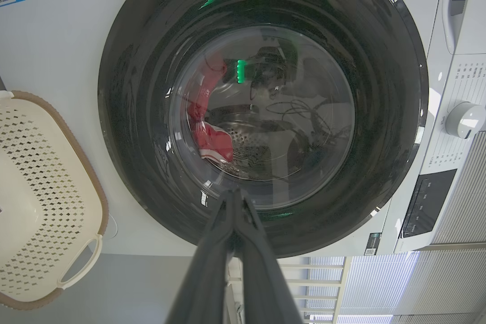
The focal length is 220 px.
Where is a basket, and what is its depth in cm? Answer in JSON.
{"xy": [29, 201], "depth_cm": 39.0}
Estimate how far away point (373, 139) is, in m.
0.294
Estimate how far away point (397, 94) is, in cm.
25.2
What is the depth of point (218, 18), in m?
0.271
